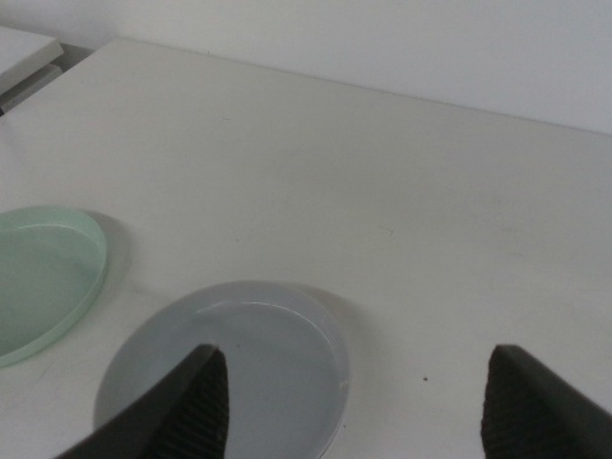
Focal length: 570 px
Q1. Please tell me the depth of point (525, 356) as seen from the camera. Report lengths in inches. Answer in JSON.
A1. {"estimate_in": 4.2}

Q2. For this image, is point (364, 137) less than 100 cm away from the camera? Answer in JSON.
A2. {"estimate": true}

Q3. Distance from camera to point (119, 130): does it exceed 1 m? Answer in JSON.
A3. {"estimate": false}

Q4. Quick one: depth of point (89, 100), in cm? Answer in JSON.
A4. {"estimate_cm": 76.8}

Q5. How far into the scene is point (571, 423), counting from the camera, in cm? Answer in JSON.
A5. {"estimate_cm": 8.3}

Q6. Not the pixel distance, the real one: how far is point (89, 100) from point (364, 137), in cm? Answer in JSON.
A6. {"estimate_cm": 37.9}

